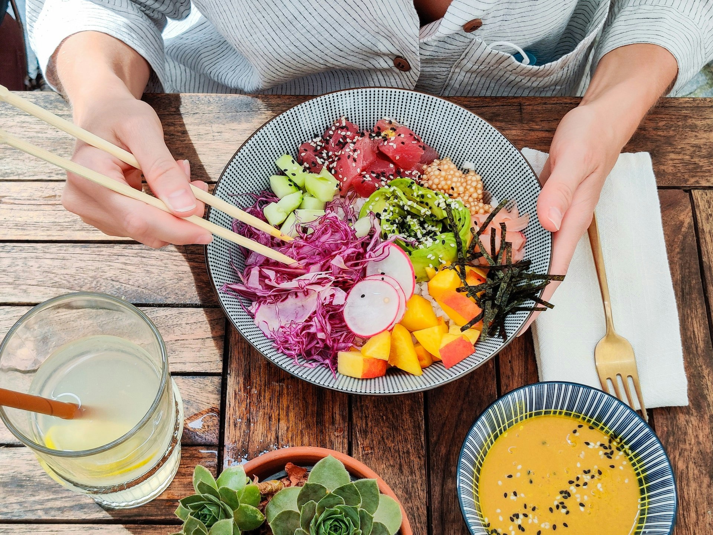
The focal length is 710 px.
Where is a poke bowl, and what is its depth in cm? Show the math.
Position in the image: (374, 242)
Edges: (208, 267), (533, 213)
Apparent span = √((533 - 208)² + (267 - 213)²) = 329 px
Real span ≈ 20.6 cm
Distance = focal length × real span / apparent span = 710 × 20.6 / 329 = 44.5 cm
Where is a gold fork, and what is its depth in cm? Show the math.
Position in the image: (612, 342)
Edges: (592, 218), (646, 421)
Apparent span = √((646 - 592)² + (421 - 218)²) = 210 px
Real span ≈ 12.7 cm
Distance = focal length × real span / apparent span = 710 × 12.7 / 210 = 42.9 cm
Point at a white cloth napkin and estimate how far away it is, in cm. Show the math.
Position in the image: (625, 289)
Edges: (621, 155), (636, 403)
Apparent span = √((636 - 621)² + (403 - 155)²) = 248 px
Real span ≈ 15.6 cm
Distance = focal length × real span / apparent span = 710 × 15.6 / 248 = 44.7 cm
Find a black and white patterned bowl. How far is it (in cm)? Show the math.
Position in the image: (365, 113)
Edges: (209, 265), (523, 156)
Apparent span = √((523 - 209)² + (265 - 156)²) = 332 px
Real span ≈ 20.9 cm
Distance = focal length × real span / apparent span = 710 × 20.9 / 332 = 44.7 cm
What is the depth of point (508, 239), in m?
0.435
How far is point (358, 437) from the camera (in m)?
0.415
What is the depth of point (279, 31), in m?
0.462
